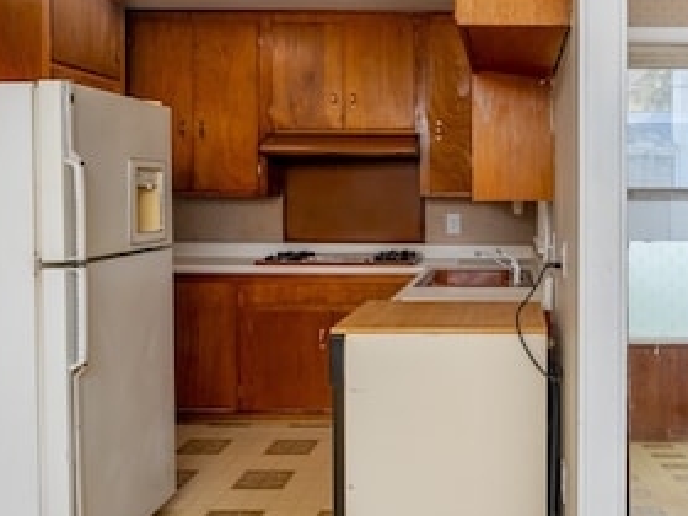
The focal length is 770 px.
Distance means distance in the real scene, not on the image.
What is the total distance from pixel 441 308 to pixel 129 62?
288cm

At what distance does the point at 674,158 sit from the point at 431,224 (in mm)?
2040

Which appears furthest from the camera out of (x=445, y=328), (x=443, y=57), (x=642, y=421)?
(x=443, y=57)

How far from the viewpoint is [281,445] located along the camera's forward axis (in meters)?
4.26

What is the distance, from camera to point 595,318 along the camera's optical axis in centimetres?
181

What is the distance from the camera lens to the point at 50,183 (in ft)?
8.26

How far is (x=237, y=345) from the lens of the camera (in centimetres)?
471

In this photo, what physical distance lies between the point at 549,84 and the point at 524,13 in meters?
0.85

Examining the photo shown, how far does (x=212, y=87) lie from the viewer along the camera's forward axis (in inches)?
186

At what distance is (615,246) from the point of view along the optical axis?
1.77 metres

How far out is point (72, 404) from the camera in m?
2.63

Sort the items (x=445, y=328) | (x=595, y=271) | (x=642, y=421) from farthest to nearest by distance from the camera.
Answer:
(x=642, y=421) > (x=445, y=328) > (x=595, y=271)

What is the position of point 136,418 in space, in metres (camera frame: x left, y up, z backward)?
(0.77, -0.59, -3.08)

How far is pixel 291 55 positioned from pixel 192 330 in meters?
1.76

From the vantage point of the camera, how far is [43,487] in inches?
104

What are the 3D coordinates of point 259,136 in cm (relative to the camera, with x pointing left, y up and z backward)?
(52, 76, -477)

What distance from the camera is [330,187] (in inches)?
199

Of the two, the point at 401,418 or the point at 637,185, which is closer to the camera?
the point at 401,418

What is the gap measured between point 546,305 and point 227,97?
2702 millimetres

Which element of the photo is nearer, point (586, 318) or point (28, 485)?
point (586, 318)

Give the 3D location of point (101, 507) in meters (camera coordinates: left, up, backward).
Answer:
(0.82, -0.84, -2.85)

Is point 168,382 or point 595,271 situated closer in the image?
point 595,271

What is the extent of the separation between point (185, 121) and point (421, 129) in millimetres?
1457
